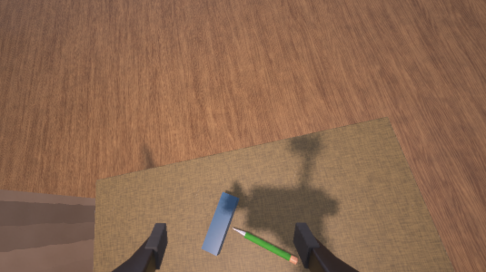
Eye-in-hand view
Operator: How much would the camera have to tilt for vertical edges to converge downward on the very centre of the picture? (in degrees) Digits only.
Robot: 22
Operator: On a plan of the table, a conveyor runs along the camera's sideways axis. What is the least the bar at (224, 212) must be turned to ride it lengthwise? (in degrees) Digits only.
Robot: 70
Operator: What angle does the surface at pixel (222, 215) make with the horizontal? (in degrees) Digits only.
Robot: 0
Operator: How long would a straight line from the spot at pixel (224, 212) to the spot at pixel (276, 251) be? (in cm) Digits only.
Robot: 9.8
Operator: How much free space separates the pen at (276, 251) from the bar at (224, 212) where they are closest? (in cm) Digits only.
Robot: 0.6
